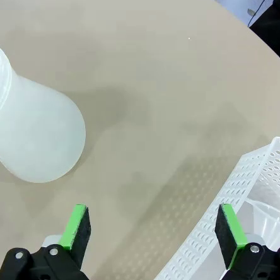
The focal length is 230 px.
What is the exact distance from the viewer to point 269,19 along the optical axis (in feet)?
2.129

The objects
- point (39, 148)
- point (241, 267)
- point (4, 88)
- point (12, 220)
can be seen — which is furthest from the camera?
point (12, 220)

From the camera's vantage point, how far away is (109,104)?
271 mm

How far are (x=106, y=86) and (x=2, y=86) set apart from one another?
184 mm

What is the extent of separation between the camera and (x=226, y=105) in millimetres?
294

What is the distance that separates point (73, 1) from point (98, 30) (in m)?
0.071

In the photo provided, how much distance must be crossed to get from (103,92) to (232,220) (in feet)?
0.699

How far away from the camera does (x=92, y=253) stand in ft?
0.787

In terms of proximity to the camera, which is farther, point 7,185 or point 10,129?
point 7,185

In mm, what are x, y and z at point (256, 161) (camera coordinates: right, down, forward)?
(128, 24, 229)

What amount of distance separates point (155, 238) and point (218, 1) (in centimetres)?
165.8

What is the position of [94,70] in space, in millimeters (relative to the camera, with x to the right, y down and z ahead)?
(-57, -87, 274)

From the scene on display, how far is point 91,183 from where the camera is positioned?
253mm

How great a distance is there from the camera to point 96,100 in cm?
26.9

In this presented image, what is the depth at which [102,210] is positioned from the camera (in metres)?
0.250

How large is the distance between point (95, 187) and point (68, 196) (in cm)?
3.4

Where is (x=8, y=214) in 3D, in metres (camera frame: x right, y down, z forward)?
(-0.157, 0.088, 0.232)

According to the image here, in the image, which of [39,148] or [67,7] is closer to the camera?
[39,148]

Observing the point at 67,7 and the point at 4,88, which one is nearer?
the point at 4,88

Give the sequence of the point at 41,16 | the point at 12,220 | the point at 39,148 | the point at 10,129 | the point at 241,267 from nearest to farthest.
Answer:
1. the point at 241,267
2. the point at 10,129
3. the point at 39,148
4. the point at 12,220
5. the point at 41,16

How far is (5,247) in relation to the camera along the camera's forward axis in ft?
0.733

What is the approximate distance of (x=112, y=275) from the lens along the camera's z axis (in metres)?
0.238

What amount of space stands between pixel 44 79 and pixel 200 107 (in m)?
0.202
